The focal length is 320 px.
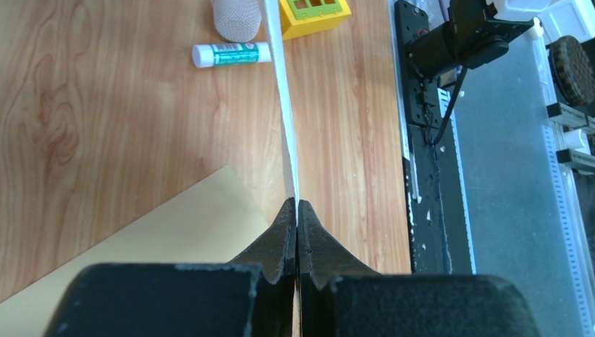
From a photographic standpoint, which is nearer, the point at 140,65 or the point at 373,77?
the point at 140,65

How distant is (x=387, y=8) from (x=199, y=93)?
1.096 ft

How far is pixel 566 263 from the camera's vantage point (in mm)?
613

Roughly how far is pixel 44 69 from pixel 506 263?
0.628 m

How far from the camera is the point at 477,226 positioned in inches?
18.66

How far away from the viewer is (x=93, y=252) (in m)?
0.222

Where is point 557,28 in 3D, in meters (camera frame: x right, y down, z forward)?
(2.147, -1.154, 2.555)

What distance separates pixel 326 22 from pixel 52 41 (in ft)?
0.853

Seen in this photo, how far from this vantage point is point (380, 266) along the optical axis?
360mm

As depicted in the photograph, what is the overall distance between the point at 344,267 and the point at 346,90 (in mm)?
338

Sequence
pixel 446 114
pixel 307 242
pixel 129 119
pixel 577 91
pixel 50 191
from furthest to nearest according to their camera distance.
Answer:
pixel 577 91
pixel 446 114
pixel 129 119
pixel 50 191
pixel 307 242

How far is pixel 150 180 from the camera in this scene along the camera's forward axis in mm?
251

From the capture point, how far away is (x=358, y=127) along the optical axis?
0.386 m

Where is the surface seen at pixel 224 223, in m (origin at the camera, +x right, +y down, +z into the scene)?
(-0.064, 0.048, 0.275)

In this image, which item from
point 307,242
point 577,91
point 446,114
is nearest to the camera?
point 307,242

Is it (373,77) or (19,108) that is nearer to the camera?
(19,108)

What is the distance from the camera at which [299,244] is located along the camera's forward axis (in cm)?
9.3

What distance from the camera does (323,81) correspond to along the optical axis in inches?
14.54

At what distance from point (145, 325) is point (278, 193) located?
0.279 metres

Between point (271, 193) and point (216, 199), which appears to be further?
point (271, 193)

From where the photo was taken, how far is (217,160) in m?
0.283

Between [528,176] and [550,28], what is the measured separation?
2.841 metres

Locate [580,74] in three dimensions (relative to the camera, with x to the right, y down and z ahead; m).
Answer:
(1.281, -0.425, 1.397)
